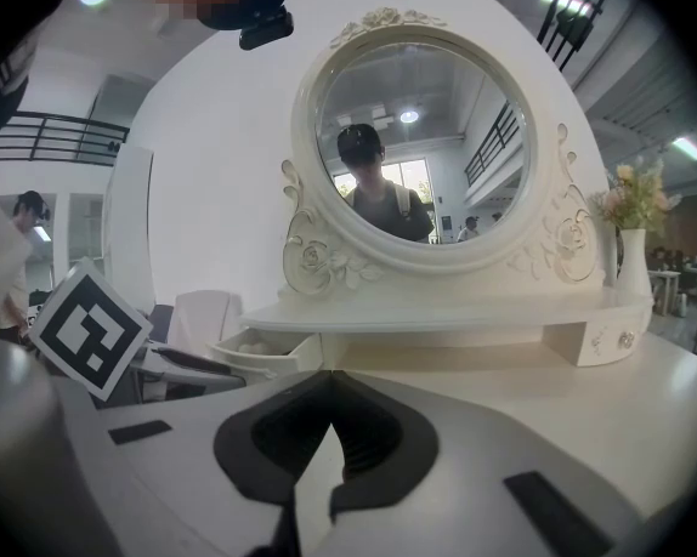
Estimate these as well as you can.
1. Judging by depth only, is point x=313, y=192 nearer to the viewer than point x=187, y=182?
Yes.
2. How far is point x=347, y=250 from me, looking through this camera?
Roughly 35.4 centimetres.
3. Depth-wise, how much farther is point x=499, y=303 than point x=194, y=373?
by 13.5 centimetres
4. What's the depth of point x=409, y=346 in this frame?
The camera is 33.4 centimetres from point x=409, y=346.
